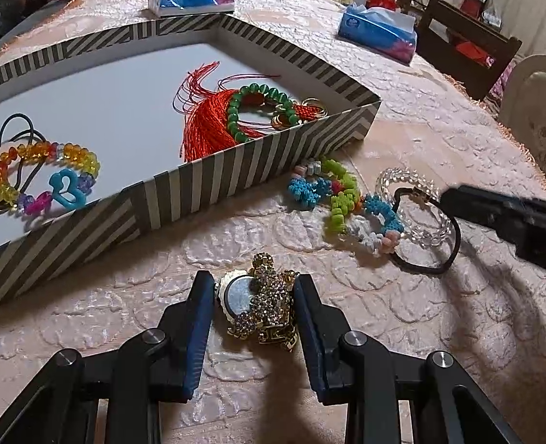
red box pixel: Not found
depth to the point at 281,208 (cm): 16.2
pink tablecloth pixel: 425,330
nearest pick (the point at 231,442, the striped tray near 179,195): point at 231,442
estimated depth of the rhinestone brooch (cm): 11.2
